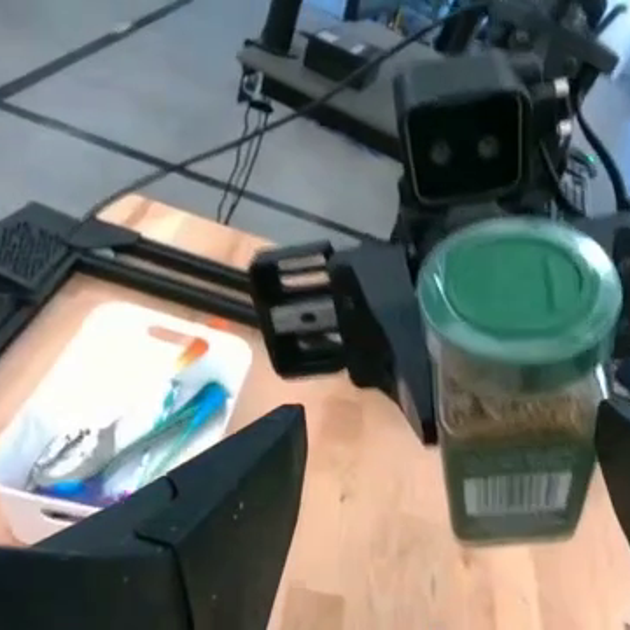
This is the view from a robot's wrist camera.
In which lateral direction, left or right, does the green lid at 518,286 sit relative to the gripper? Right.
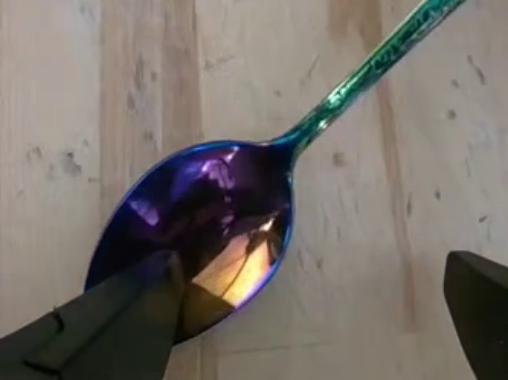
In which lateral direction, left or right, does the iridescent spoon at 206,232 sit relative to the gripper? Left.
